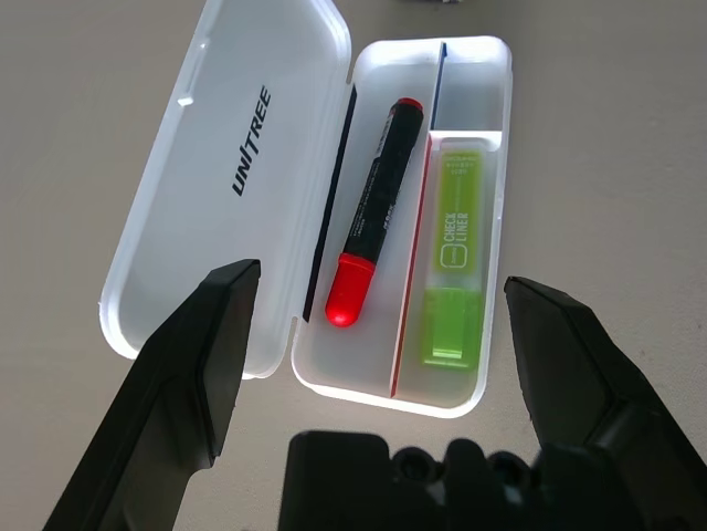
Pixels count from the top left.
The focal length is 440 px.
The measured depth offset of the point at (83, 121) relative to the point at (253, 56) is 143 millimetres.
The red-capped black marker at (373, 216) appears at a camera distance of 216 millimetres.
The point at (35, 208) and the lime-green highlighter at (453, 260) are 295 millimetres apart.
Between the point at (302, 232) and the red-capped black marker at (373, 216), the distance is 37 millimetres.
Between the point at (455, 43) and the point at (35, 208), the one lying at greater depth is the point at (35, 208).
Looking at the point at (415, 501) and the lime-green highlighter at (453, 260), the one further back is the lime-green highlighter at (453, 260).
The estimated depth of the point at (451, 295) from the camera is 194 millimetres.
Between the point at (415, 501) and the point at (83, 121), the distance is 376 millimetres.
